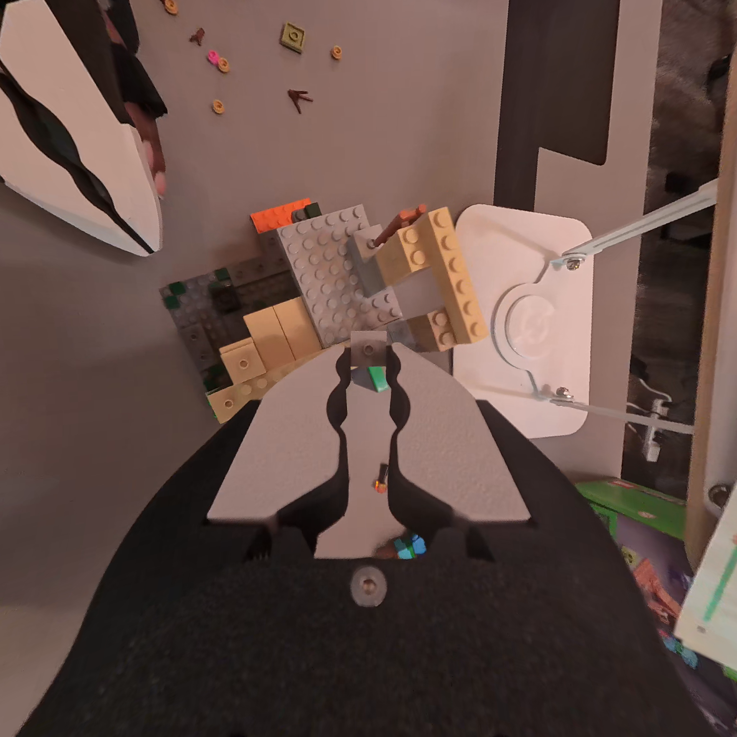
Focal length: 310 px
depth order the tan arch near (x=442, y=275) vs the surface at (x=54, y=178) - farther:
The surface at (x=54, y=178)
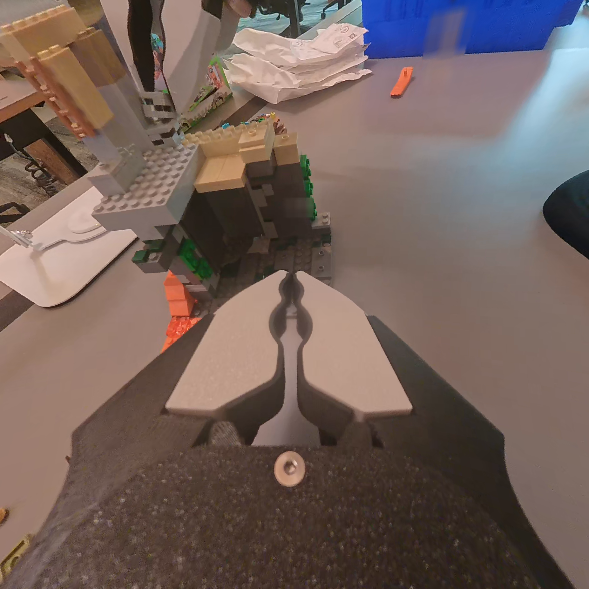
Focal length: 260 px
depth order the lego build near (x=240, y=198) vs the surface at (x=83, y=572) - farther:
The lego build near (x=240, y=198)
